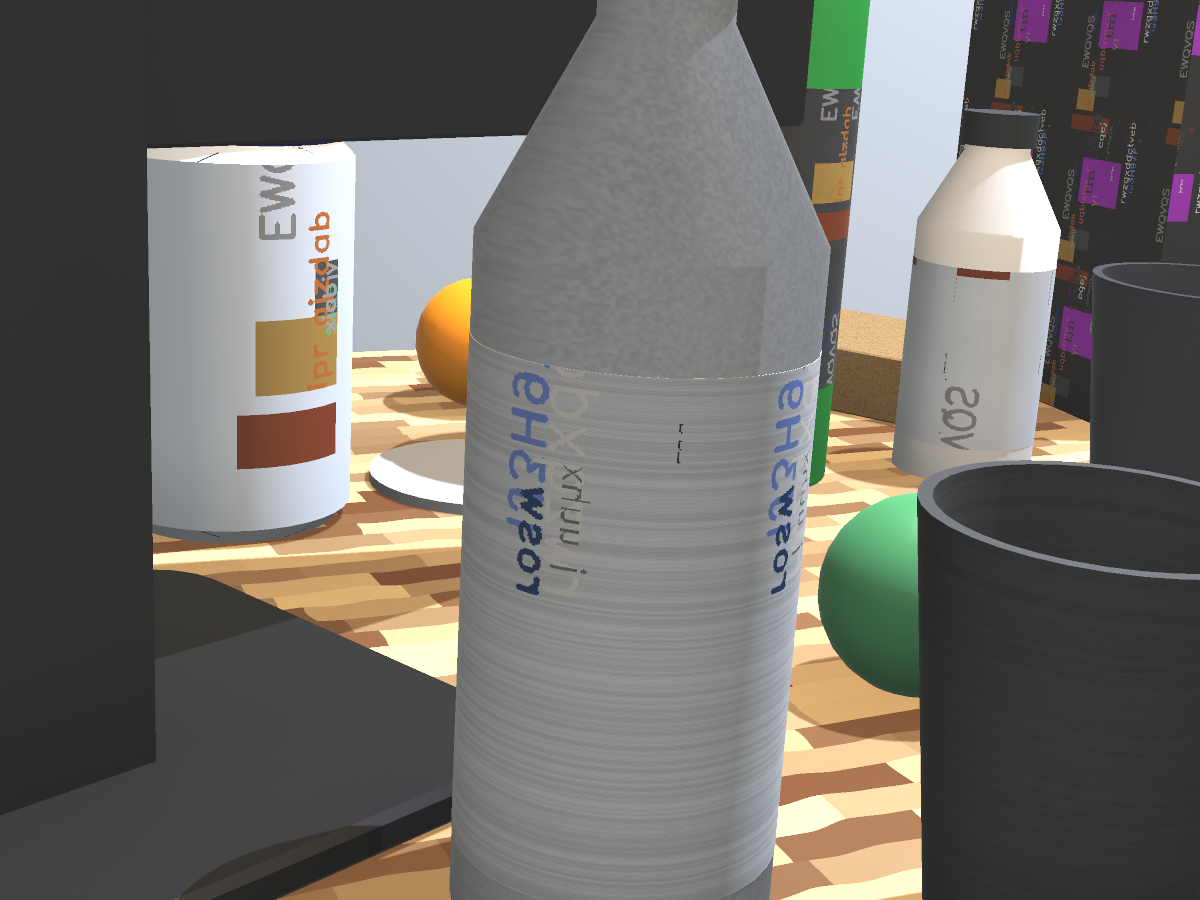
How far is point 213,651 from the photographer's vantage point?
0.444 metres

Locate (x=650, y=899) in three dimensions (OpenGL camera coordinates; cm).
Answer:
(1.0, -8.6, -32.1)

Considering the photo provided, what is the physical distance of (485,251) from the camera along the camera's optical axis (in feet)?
1.005

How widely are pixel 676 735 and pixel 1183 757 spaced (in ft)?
0.300

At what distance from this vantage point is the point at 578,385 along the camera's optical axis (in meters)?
0.295

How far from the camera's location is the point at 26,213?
327 mm

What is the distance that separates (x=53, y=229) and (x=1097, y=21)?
58.1 cm

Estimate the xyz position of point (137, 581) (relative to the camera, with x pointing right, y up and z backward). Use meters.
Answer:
(-0.102, -0.029, -0.366)

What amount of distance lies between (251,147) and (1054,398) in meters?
0.450

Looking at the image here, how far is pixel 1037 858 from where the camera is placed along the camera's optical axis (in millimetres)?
311

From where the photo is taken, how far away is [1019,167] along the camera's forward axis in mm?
657

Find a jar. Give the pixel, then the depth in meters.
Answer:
(250, 338), 0.536 meters

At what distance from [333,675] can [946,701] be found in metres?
0.178

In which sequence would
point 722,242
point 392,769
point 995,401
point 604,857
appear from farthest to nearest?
point 995,401
point 392,769
point 604,857
point 722,242

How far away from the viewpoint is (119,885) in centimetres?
32.9

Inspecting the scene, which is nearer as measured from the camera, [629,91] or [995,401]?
[629,91]

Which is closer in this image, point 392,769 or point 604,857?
point 604,857

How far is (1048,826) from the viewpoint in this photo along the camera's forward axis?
30.8 centimetres
